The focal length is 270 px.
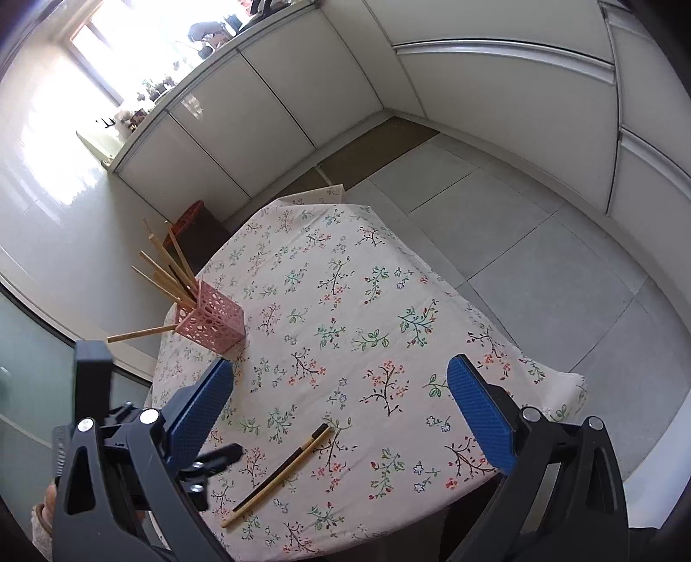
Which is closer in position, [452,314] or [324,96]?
[452,314]

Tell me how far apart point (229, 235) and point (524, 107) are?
1.21 m

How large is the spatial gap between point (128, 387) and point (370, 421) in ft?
1.98

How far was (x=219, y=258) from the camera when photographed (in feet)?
1.94

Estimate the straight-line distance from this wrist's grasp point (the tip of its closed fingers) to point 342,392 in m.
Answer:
0.16

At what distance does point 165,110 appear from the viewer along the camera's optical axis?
0.78 meters

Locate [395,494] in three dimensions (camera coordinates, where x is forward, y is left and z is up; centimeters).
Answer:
(18.4, -5.0, -19.0)

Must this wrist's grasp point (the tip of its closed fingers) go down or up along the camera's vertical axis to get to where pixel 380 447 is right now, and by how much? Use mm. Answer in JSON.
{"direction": "down", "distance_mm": 117}

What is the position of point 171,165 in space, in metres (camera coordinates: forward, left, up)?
(0.962, 0.787, 0.560)

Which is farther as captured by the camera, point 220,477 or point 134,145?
point 134,145

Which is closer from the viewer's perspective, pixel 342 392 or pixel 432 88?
pixel 342 392

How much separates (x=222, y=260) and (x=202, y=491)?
533 millimetres

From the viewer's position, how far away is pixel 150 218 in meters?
1.00

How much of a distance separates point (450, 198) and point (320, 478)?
0.73m

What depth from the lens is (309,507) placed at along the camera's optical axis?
0.21 metres

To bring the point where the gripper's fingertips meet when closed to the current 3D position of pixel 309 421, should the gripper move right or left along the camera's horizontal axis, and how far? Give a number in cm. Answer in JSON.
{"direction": "left", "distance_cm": 3.6}

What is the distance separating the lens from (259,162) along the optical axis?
1.12 meters

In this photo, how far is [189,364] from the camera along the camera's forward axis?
46.0 cm

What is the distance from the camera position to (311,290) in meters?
0.38

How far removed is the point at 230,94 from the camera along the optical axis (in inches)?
33.43

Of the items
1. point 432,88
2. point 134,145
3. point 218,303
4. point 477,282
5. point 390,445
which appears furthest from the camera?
point 134,145

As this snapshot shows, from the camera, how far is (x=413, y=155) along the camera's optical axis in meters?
0.90

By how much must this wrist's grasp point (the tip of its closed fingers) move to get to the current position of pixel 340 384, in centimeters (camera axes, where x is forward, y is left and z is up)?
(15.1, 0.2, -7.1)

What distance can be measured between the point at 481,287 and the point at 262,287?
0.44m

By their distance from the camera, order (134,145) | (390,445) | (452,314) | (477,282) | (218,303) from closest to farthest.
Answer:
(390,445) < (452,314) < (218,303) < (477,282) < (134,145)

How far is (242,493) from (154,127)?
1.32 meters

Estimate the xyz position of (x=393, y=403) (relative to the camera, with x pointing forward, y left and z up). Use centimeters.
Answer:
(23.8, -5.1, -11.4)
